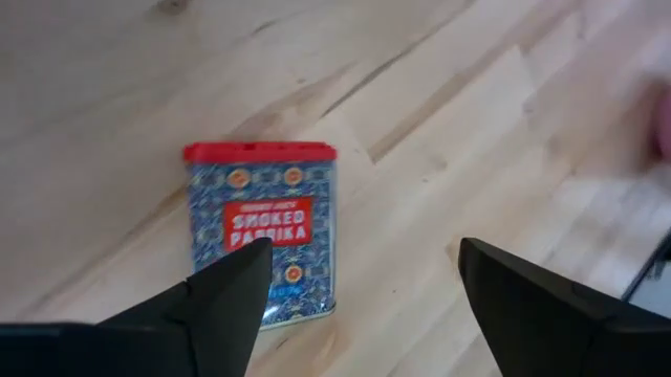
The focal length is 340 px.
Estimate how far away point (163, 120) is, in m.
0.161
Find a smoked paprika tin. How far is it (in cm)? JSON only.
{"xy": [262, 184], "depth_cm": 14.0}
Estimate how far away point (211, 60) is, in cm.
16.7
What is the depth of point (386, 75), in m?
0.211
